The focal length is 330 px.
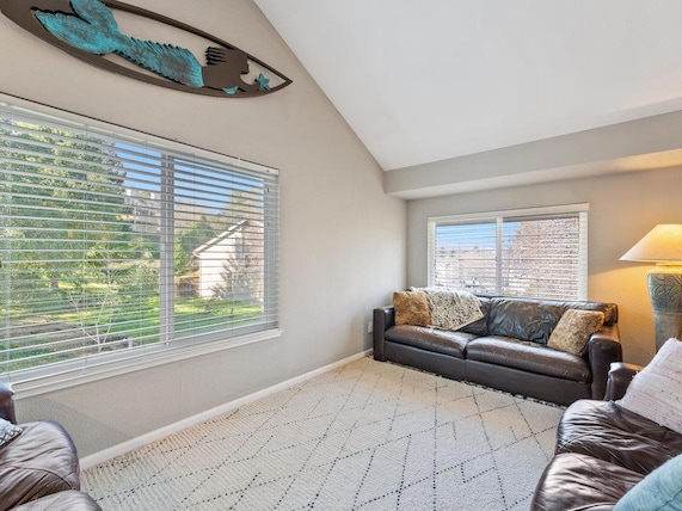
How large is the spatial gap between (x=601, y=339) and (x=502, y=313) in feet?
3.57

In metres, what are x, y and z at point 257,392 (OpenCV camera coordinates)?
(-0.73, 1.19, 2.87)

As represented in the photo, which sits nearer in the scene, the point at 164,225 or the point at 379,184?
the point at 164,225

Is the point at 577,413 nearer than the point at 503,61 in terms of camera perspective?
Yes

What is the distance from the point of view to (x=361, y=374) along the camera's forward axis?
3441 mm

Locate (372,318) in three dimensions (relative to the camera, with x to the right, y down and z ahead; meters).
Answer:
(0.40, 0.80, 4.15)

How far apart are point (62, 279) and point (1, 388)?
24.2 inches

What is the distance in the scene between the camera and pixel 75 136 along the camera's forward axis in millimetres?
1957

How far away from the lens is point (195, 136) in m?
2.47

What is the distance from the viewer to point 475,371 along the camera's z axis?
10.2ft

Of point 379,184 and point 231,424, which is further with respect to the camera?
point 379,184

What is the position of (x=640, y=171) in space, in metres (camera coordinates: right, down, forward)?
(2.95, -0.83, 3.17)

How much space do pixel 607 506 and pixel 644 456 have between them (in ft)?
1.79

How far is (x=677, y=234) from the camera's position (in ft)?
8.64

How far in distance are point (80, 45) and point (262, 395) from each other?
109 inches

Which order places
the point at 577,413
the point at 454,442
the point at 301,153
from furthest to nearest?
the point at 301,153, the point at 454,442, the point at 577,413

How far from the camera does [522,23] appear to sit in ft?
7.75

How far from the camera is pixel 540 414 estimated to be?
256 cm

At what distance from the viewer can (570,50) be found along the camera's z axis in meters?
2.42

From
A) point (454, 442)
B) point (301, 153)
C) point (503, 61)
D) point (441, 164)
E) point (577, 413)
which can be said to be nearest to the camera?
point (577, 413)

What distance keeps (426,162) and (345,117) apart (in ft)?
3.71

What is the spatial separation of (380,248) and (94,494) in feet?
11.3

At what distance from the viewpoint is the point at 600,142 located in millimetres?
2919
